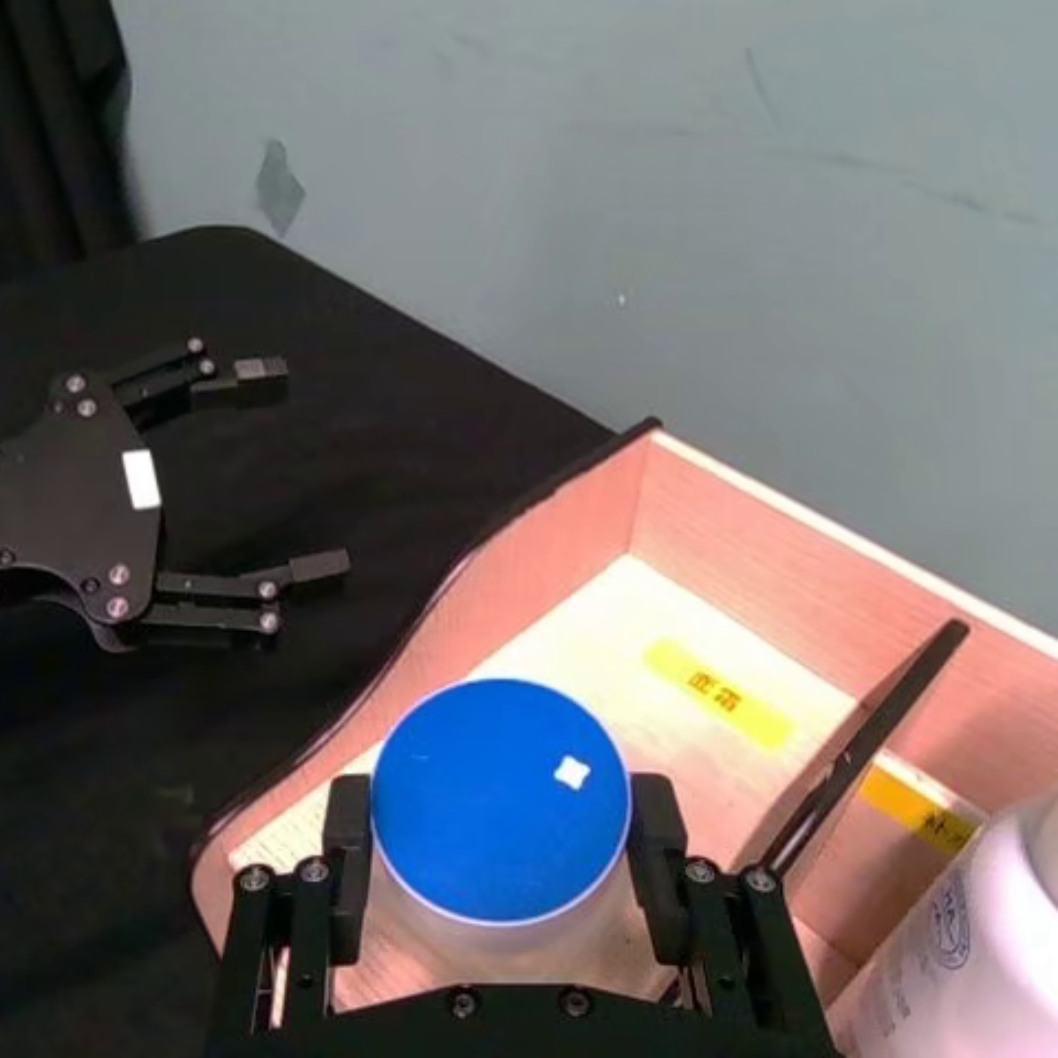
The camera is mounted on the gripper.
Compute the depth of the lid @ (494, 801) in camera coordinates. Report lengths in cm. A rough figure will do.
The distance from the camera to the lid @ (494, 801) is 15 cm.

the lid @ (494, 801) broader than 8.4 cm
no

